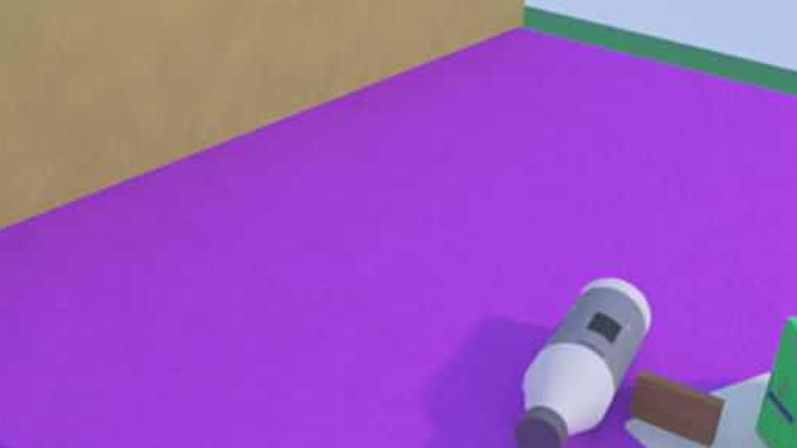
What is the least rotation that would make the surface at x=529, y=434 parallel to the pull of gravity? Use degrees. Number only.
0
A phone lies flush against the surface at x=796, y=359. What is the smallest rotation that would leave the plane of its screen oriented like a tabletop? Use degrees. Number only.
90
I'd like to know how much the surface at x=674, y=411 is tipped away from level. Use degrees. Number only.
90
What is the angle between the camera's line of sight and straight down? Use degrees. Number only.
63
